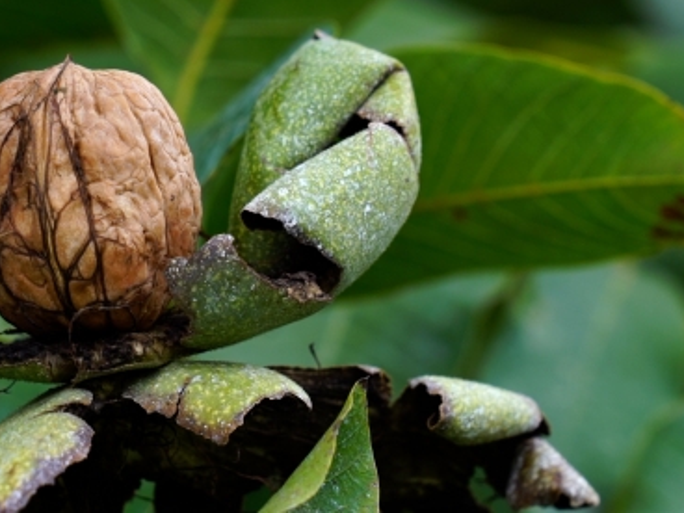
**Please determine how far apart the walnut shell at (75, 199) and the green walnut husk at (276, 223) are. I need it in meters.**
0.027 meters

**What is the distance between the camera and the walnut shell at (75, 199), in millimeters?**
248 millimeters

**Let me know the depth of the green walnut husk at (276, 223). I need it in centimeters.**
24.0 centimeters

